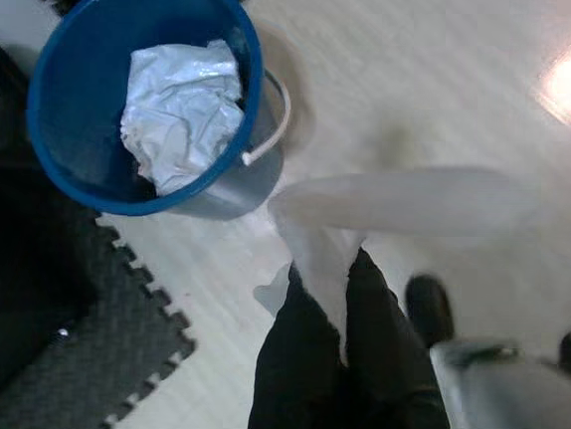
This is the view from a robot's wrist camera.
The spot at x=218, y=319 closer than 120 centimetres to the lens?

yes

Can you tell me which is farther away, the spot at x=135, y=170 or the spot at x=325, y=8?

spot at x=325, y=8

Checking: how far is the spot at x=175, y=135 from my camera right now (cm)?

61.7

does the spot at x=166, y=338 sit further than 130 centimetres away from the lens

no

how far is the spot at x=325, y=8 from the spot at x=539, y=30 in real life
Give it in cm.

38.0

